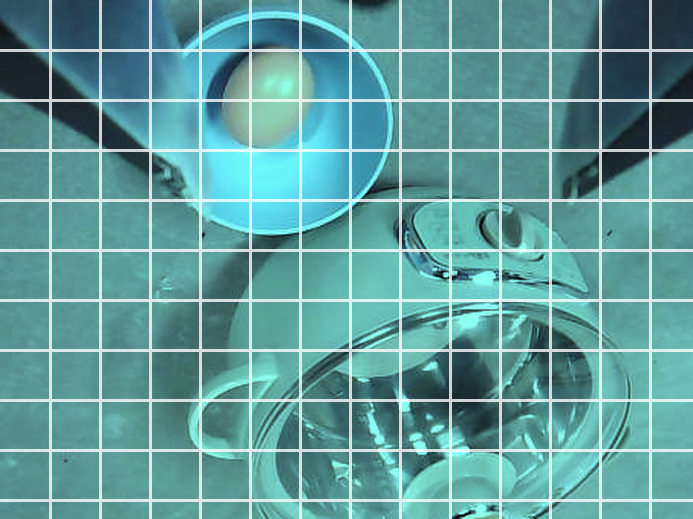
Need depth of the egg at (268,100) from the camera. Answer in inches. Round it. 14
